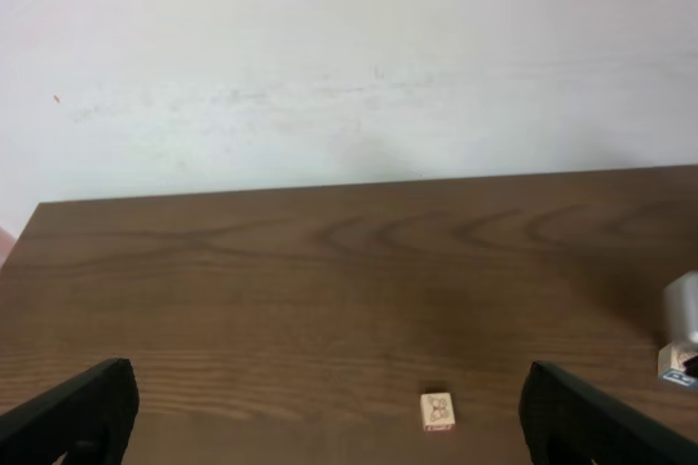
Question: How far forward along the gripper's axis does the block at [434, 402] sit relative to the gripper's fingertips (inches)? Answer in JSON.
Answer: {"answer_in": 10}

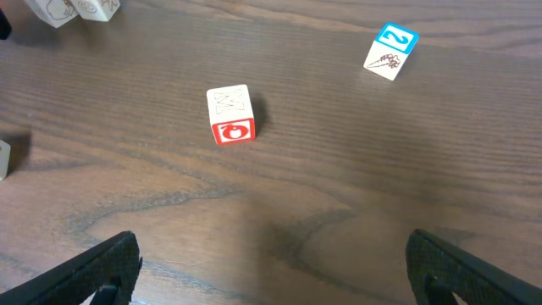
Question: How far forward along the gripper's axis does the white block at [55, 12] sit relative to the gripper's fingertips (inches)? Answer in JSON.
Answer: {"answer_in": 9}

